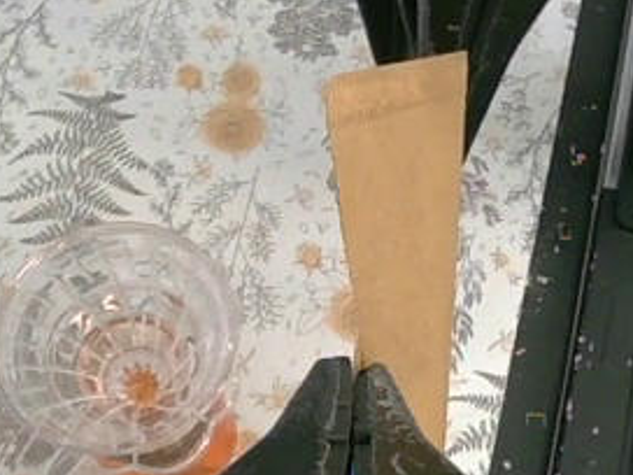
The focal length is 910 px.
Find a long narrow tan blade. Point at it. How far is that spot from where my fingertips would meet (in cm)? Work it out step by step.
Where the fingertips would meet: pixel (350, 384), depth ≈ 14.9 cm
Long narrow tan blade: pixel (396, 112), depth ≈ 15.9 cm
Forward = object depth − fingertip depth = 15.9 − 14.9 = 1.0 cm
Right of the fingertips ≈ 0.8 cm
Down from the fingertips ≈ -4.6 cm
Total distance = √(forward² + right² + down²) = √(1.0² + 0.8² + (-4.6)²) = 4.8 cm
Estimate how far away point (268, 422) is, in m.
0.589
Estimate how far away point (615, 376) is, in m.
0.622
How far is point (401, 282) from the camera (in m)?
0.164
